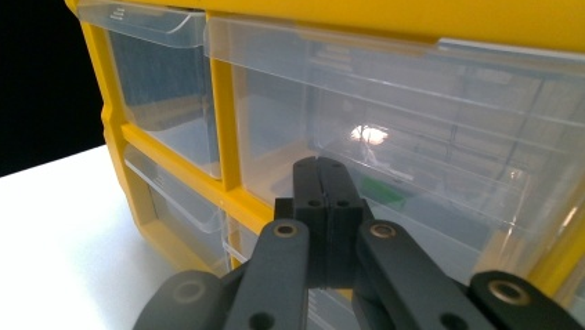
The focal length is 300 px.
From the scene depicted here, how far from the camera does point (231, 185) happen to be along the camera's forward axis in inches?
5.94

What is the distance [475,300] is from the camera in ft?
0.184

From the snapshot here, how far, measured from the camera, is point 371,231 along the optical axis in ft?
0.244

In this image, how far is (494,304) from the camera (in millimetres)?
53

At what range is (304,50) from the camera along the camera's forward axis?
9.4 cm

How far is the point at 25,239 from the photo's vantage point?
27.7cm

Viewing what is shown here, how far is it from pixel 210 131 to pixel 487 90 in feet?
0.382

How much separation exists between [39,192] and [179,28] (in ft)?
1.116

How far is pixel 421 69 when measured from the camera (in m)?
0.075

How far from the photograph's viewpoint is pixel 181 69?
0.145m

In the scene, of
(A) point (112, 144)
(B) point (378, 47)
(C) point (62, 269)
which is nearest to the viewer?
(B) point (378, 47)

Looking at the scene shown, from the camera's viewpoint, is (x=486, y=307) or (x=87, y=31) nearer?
(x=486, y=307)

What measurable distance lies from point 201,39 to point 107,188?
30.5 cm

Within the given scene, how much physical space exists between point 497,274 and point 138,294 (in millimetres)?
249

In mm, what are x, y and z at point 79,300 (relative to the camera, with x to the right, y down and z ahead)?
(-162, 103, 227)

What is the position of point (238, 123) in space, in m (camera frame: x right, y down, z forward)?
(-0.025, -0.019, 0.138)

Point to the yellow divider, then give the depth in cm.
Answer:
[223, 123], 13.5 cm

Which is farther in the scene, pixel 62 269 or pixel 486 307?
pixel 62 269
